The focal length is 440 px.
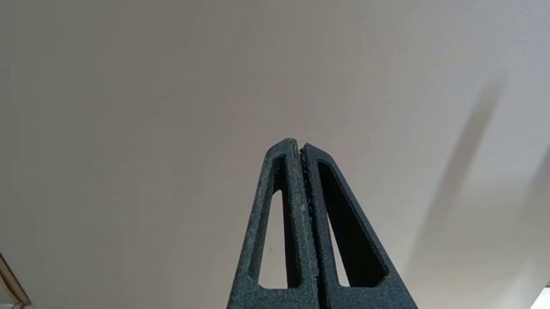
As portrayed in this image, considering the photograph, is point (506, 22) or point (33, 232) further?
point (33, 232)

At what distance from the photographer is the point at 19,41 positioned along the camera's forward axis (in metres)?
0.51

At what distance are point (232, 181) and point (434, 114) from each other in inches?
11.20

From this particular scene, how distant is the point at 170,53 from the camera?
0.52 m

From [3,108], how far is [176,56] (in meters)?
0.25

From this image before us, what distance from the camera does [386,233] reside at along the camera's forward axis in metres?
0.69

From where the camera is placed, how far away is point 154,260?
0.75m

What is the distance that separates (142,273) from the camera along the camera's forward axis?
0.77 metres

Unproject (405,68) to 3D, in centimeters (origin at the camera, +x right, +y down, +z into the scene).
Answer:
(15.1, -9.8, 52.3)

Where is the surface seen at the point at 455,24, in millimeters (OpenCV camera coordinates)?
(194, -139, 491)

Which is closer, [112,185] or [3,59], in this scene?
[3,59]

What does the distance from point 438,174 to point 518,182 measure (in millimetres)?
113

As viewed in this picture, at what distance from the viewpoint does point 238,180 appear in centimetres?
63.5

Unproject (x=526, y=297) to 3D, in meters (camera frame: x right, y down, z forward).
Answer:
(0.445, 0.256, 0.786)

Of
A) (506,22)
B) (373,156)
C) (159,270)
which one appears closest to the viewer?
(506,22)

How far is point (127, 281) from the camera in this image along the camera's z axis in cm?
79.3

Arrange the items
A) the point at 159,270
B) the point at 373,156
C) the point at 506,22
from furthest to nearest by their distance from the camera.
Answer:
the point at 159,270
the point at 373,156
the point at 506,22

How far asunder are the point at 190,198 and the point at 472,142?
1.306 ft

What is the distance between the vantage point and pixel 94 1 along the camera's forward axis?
0.48 metres

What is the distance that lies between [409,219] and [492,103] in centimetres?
21.2

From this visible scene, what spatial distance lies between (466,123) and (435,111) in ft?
0.15

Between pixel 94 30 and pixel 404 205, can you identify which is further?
pixel 404 205

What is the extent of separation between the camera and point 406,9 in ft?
1.58
